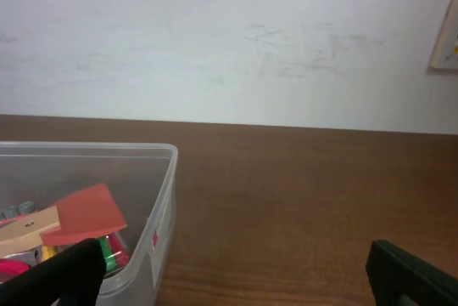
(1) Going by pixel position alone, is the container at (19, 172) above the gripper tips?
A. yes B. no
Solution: A.
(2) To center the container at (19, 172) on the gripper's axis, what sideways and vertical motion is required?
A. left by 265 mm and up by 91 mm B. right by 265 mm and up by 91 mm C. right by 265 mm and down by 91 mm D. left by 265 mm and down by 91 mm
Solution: D.
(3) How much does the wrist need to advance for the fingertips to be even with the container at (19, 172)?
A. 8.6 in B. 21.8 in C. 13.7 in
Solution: A.
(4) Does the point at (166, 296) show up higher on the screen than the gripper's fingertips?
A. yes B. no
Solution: B.
